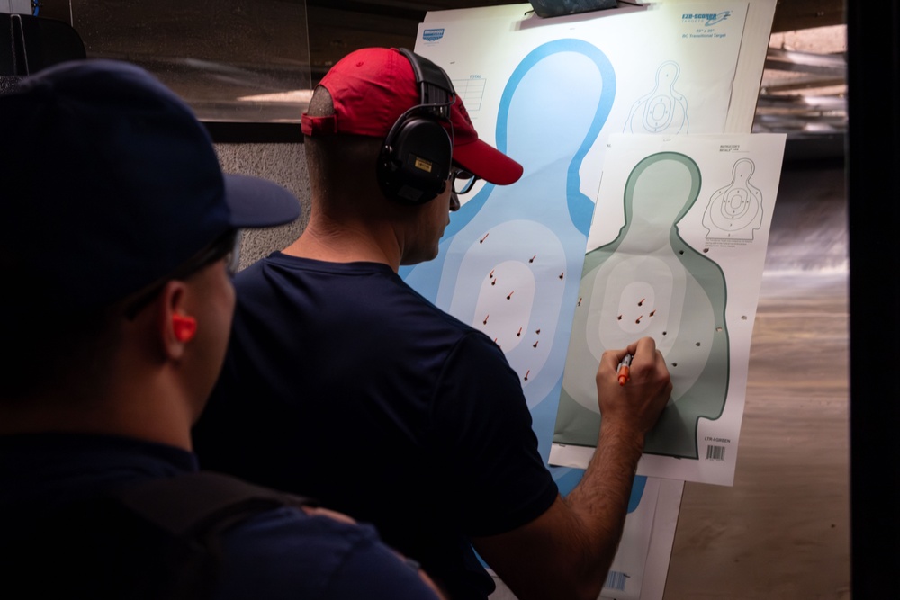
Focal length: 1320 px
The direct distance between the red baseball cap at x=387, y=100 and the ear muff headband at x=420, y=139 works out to 0.06 m.
